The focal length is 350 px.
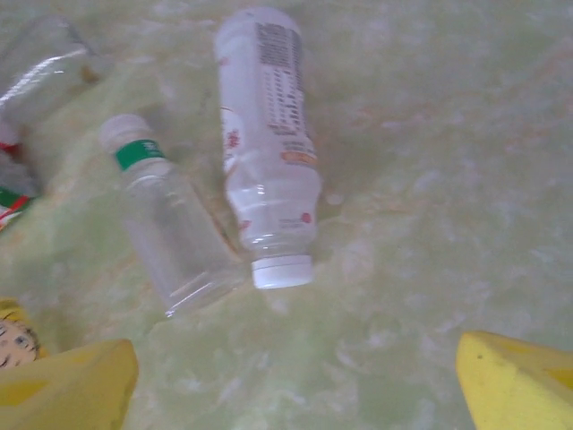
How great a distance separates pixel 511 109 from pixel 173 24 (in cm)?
31.5

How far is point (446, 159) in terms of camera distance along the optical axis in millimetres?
272

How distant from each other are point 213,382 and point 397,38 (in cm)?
32.1

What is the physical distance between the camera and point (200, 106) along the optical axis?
1.035 feet

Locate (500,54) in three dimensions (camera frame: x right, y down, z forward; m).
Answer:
(0.174, -0.132, 0.282)

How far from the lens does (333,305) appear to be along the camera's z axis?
262 mm

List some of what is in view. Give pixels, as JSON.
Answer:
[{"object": "green band", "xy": [139, 154]}]

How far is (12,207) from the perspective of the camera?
0.287 m

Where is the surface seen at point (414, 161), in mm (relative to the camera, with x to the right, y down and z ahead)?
(99, -43, 275)

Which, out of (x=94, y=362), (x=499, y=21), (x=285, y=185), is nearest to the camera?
(x=94, y=362)

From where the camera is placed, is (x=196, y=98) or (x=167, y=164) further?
(x=196, y=98)

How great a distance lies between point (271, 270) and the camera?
0.739 ft

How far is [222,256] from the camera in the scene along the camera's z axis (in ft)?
0.811

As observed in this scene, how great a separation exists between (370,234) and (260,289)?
0.314ft

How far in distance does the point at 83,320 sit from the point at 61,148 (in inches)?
6.44

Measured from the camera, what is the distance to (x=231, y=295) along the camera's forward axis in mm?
275

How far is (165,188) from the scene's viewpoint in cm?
25.4

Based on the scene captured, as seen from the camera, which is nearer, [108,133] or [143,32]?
[108,133]
